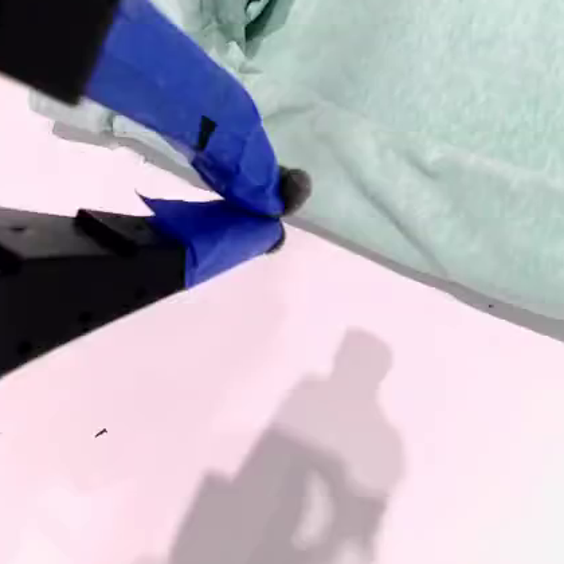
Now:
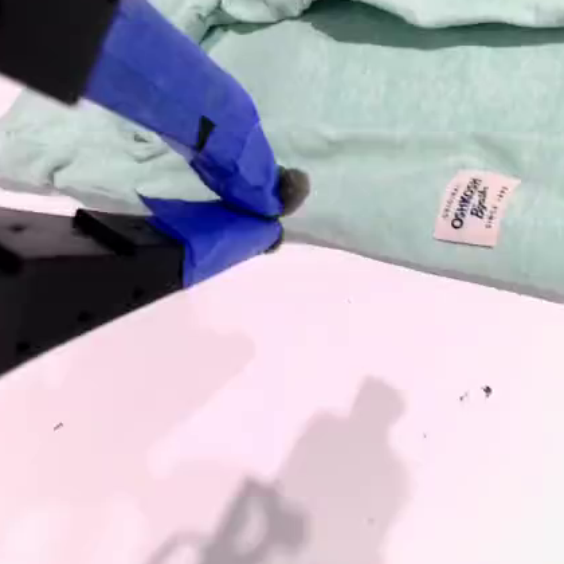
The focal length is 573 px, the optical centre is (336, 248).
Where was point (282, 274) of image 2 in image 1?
[415, 291]
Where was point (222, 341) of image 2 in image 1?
[321, 373]
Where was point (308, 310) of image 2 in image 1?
[450, 346]
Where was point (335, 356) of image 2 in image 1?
[489, 418]
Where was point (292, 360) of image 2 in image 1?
[420, 414]
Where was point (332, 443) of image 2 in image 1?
[479, 553]
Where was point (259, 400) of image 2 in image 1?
[368, 465]
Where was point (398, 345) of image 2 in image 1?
out of view
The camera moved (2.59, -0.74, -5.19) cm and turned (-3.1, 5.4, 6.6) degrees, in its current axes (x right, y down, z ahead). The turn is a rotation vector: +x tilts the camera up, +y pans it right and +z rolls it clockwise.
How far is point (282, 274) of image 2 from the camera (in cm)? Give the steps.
Match in image 1: (415, 291)
Lens distortion: small
With the camera's turn undone = (415, 291) rotated by (3.1, -5.4, -6.6) degrees = (363, 254)
Disparity in x = 363 - 282 = 81 px
Pixels from centre = 363 - 336 = 27 px
Depth = (focal length * move right - pixels from centre * move ahead) / disparity = (573 * 2.59 - 27 * (-5.19)) / 81 = (1484.07 - (-140.13)) / 81 = 1624.2 / 81 = 20.1 cm
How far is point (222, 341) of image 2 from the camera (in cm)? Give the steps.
Match in image 1: (321, 373)
Lens distortion: too large to triangulate
Depth by eye ≈ 20.7 cm
